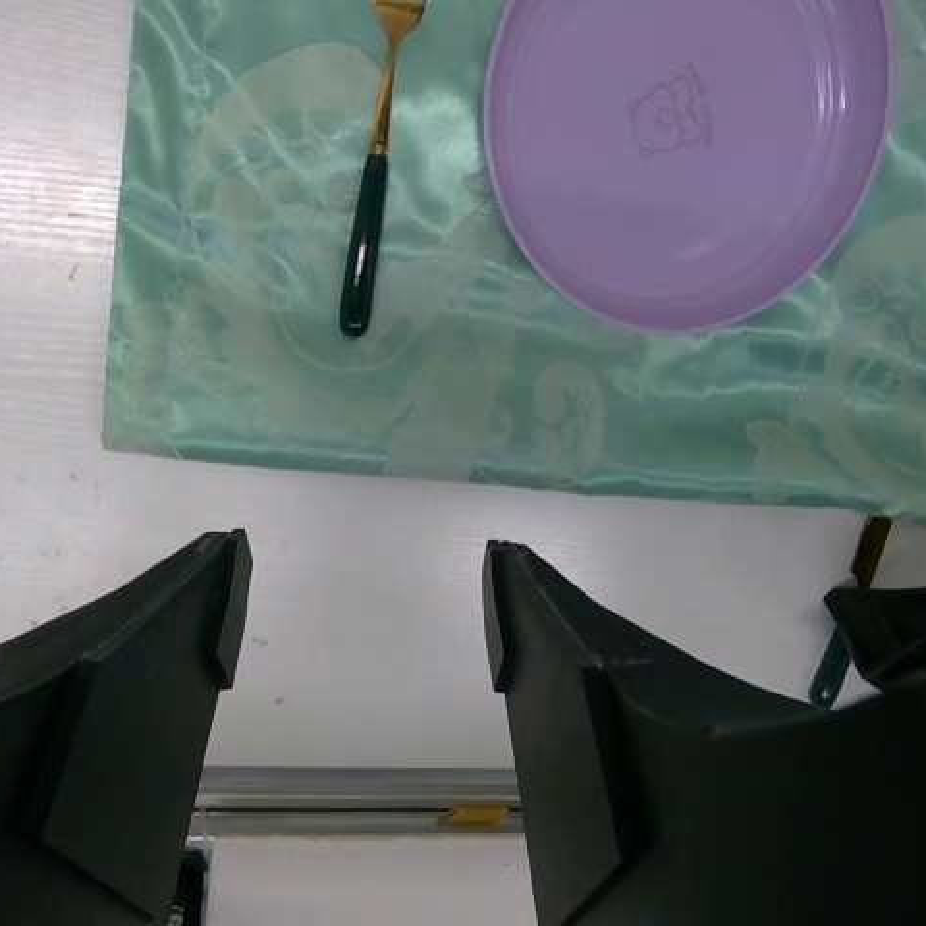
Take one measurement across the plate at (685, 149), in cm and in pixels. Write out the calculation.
Actual size ≈ 19.2 cm
Edge pixels: (490, 165), (876, 165)
Size in pixels = 876 - 490 = 386 px
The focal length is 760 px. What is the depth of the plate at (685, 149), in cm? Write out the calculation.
Distance from the camera = focal length · actual size / size in pixels = 760 · 19.2 / 386 = 37.8 cm
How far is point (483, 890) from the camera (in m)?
0.491
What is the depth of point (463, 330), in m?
0.377
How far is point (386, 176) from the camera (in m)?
0.350
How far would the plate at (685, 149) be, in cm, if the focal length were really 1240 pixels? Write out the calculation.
Distance from the camera = focal length · actual size / size in pixels = 1240 · 19.2 / 386 = 61.7 cm
